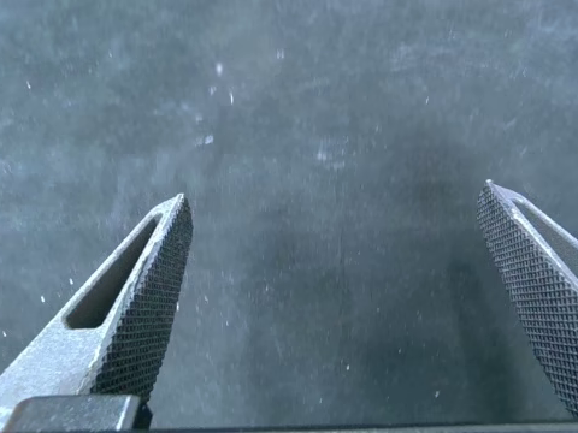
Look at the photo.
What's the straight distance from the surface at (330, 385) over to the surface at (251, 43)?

About 21 cm apart.

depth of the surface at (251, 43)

Around 26 cm.

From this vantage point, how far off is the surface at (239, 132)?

Approximately 23 cm.

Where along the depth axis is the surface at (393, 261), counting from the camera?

I'd say 20 cm.

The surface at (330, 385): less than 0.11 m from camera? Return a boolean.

False

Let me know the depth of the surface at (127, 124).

I'd estimate 23 cm.

